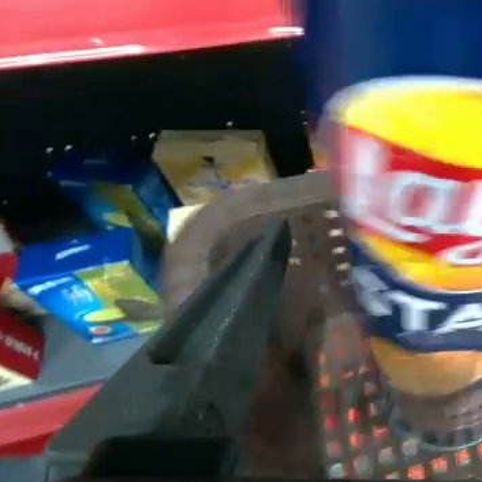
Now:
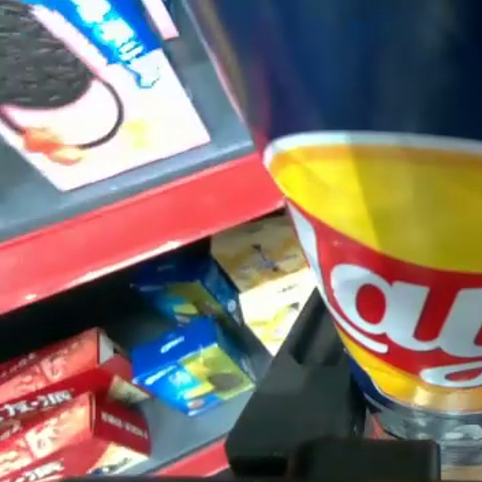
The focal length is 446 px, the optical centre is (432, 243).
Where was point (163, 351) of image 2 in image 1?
[58, 257]
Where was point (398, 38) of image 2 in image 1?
moved
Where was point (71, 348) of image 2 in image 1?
out of view
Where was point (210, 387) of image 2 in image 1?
[120, 313]
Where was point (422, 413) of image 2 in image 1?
moved
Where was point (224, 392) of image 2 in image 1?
[138, 323]
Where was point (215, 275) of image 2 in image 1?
[154, 183]
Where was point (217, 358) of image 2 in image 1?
[127, 280]
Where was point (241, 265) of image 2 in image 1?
[188, 179]
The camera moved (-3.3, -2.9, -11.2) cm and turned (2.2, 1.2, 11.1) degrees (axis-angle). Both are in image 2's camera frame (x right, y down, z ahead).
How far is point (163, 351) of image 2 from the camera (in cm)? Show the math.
Same point in image 1: (58, 257)
Lens distortion: small
Without the rotation = (58, 257) rotated by (-2.2, -1.2, -11.1) degrees = (52, 349)
Disparity in x = 52 − 163 = -111 px
Pixels from centre = 52 − 432 = -380 px
Depth = (focal length × move right − pixels from centre × move ahead) ÷ disparity = (446 × (-3.3) − (-380) × (-11.2)) ÷ (-111) = (-1471.8 − 4256) ÷ (-111) = -5727.8 ÷ (-111) = 51.6 cm
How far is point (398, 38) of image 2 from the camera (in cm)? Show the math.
Same point in image 1: it moved, so can't triangulate
Estimated depth ≈ 3.4 cm
